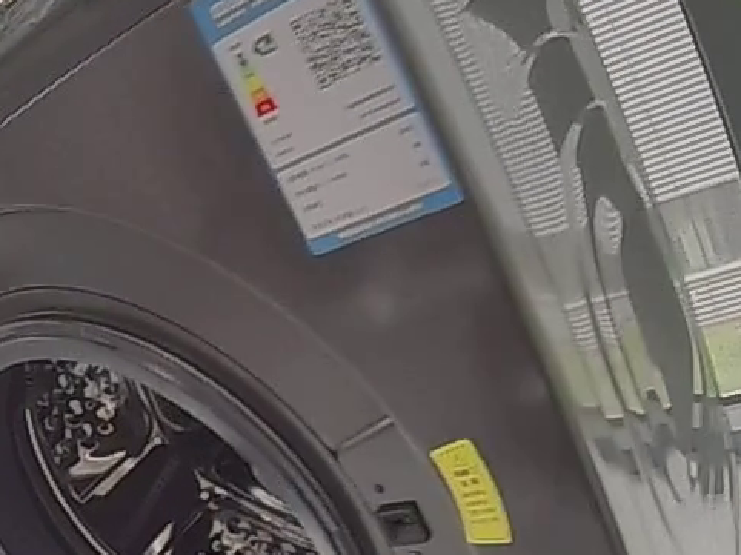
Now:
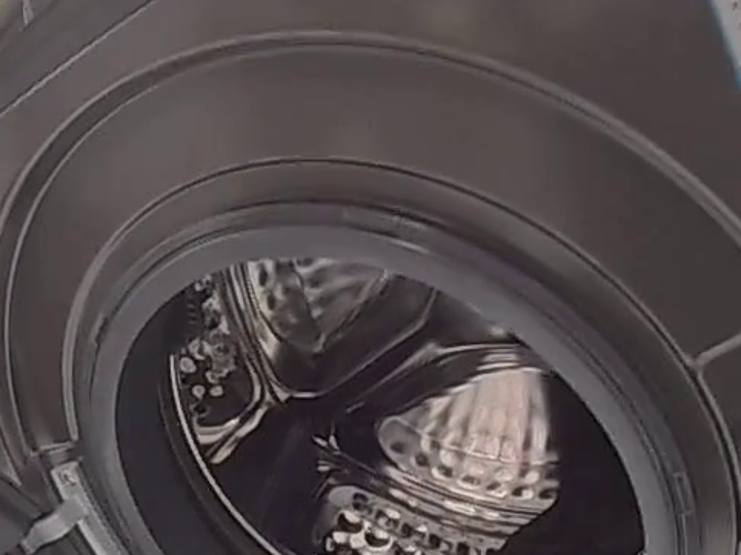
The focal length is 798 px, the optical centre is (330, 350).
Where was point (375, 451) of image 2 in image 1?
[245, 485]
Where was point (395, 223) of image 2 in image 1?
[121, 339]
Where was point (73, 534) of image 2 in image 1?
out of view
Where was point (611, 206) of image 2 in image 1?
[251, 334]
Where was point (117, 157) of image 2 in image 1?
out of view
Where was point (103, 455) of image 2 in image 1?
out of view
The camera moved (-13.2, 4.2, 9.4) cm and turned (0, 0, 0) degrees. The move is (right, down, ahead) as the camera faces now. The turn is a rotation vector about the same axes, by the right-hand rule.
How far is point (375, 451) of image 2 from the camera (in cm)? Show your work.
In image 1: (245, 485)
Lens distortion: small
Without the rotation = (245, 485) rotated by (0, 0, 0) degrees = (245, 485)
Parallax in x = 245 - 375 = -130 px
Pixels from centre = 245 - 330 = -85 px
Depth = (focal length · move right - pixels from centre · move ahead) / parallax = (798 · (-13.2) - (-85) · 9.4) / (-130) = (-10533.6 - (-799)) / (-130) = -9734.6 / (-130) = 74.9 cm
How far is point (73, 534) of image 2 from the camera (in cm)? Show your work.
In image 1: out of view, so can't triangulate
Depth ≈ 48.8 cm
